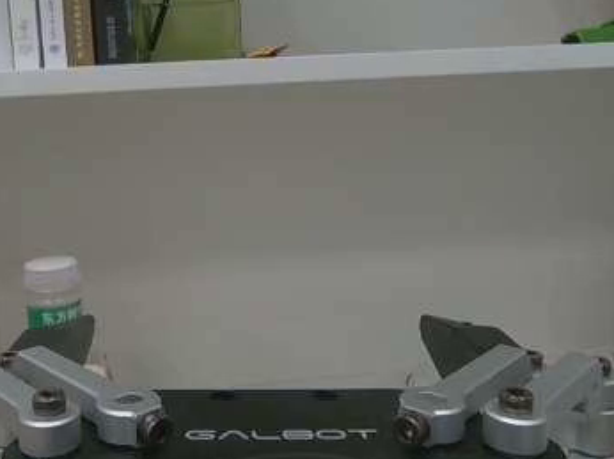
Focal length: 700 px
the point at <229, 20>-the point at <109, 108> closer to camera = the point at <229, 20>
the point at <549, 94> camera range = 31 inches
camera-to-point at <290, 218> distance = 30 inches
the point at <87, 199> distance from viewpoint = 28 inches
direct distance the point at <87, 199>–the point at <109, 108> = 4 inches
distance from camera to the point at <247, 373> = 31 inches
